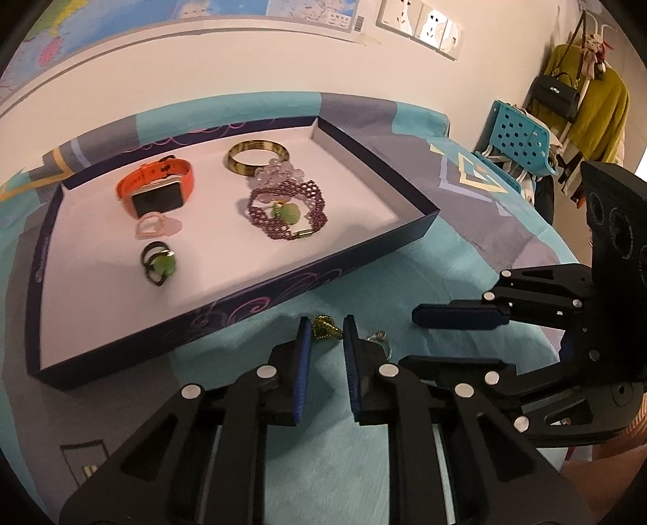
From where the picture was taken, the surface at (267, 331) is about 12.7 cm away.
Taking depth into account, the surface at (299, 332) and the surface at (267, 331) are 2.9 cm apart.
The distance separating the surface at (362, 429) and the surface at (284, 284) is roughly 8.4 cm.
Seen from the camera, the surface at (401, 135) lies at a depth of 36.3 cm.
The estimated distance from the surface at (129, 303) to the surface at (261, 360) is 8.7 cm.
The surface at (129, 303) appears at a camera distance of 11.2 cm.
The scene depth at the surface at (261, 360) is 11.6 cm.
The surface at (362, 429) lies at roughly 10.2 cm from the camera.
